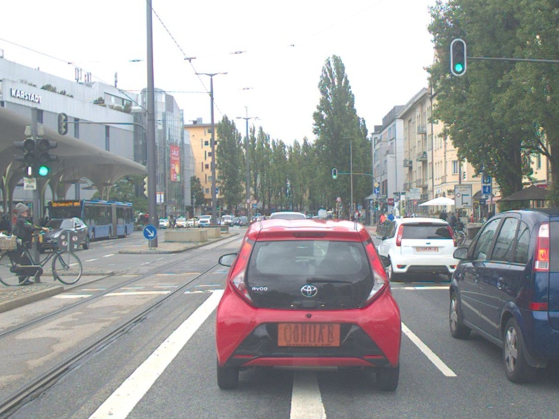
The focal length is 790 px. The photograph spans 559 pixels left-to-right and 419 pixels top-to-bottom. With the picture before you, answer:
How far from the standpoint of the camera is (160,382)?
7.18 m

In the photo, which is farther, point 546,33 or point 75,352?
point 546,33

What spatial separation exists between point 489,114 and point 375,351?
112 feet

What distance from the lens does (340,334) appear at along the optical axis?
6.47 meters

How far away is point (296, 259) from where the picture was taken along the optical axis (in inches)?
302

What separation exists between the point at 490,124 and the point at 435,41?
11.1 m

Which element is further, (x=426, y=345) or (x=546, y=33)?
(x=546, y=33)

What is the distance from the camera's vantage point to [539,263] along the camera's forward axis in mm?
6903

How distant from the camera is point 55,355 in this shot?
8533 millimetres

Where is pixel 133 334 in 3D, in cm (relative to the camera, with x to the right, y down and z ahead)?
(-190, 155, 1030)

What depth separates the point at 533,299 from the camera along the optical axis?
699cm

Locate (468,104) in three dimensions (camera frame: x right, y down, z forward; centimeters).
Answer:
(937, -499, 3866)

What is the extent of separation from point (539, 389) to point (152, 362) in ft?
12.4

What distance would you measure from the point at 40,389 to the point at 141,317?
15.6 ft

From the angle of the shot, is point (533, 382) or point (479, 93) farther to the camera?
point (479, 93)

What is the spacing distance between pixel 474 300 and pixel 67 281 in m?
10.9

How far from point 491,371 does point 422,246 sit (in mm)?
10096

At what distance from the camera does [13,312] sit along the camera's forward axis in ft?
42.2

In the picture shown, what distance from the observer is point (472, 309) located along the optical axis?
364 inches

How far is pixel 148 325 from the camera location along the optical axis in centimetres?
1100

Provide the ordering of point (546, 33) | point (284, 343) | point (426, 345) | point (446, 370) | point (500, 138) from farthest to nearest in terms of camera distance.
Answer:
point (500, 138) > point (546, 33) > point (426, 345) > point (446, 370) > point (284, 343)

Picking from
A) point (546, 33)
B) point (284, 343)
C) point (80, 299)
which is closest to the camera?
point (284, 343)

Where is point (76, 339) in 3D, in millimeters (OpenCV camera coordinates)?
(-2452, 1499, 9604)
